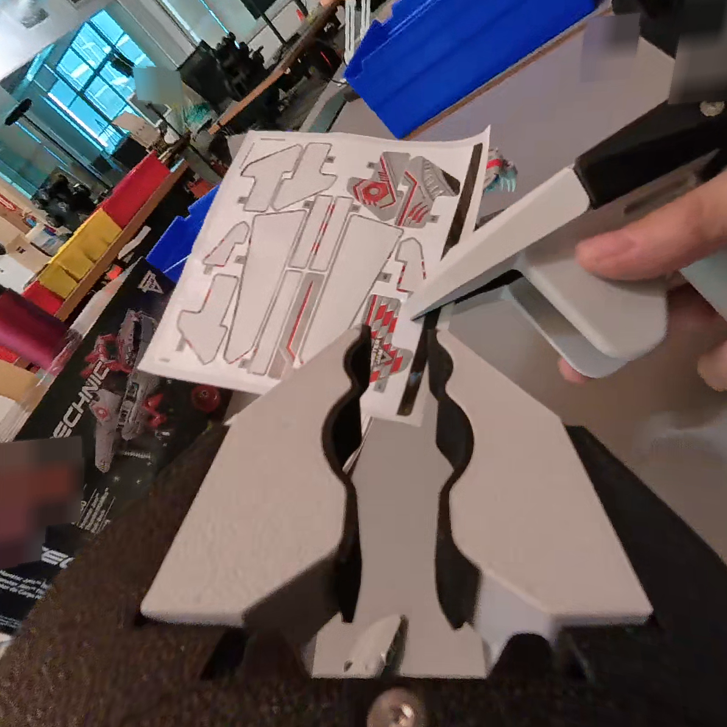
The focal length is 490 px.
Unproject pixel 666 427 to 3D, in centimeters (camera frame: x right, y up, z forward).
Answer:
(13.3, -2.8, 20.3)

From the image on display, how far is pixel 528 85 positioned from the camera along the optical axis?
514 mm

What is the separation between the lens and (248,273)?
7.29 inches

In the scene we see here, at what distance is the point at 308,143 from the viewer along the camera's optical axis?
7.94 inches

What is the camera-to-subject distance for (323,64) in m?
3.612

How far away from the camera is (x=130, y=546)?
2.92 inches

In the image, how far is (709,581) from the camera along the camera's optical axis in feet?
0.207

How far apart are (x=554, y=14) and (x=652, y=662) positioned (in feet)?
2.134

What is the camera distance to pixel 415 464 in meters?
0.290

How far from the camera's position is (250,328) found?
0.176m

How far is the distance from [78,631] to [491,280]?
0.142m

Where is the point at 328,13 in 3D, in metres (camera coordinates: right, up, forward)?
(-0.213, 2.325, 3.403)

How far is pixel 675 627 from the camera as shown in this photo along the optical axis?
0.191ft

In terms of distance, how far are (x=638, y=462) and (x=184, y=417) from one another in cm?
38.8

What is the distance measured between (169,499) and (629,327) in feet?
0.427

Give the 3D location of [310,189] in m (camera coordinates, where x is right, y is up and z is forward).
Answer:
(-0.019, 0.066, 0.192)

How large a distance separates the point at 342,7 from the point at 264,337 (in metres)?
4.449
